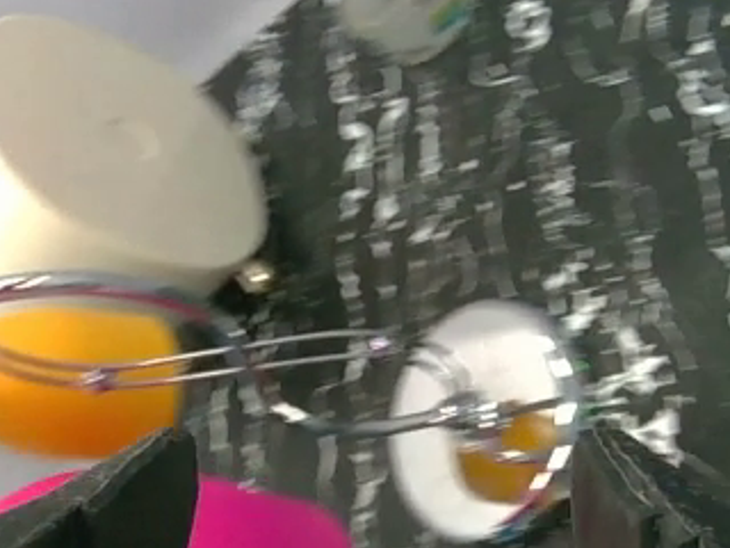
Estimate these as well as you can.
pixel (286,254) depth: 28.7 inches.
pixel (416,158) farther than pixel (165,405) by: 6.8 inches.
pixel (541,65) z-depth: 22.1 inches.
camera depth of pixel (94,147): 25.6 inches.
distance camera to pixel (112,320): 18.0 inches.
3D distance between pixel (541,65) and pixel (94,147): 12.4 inches.
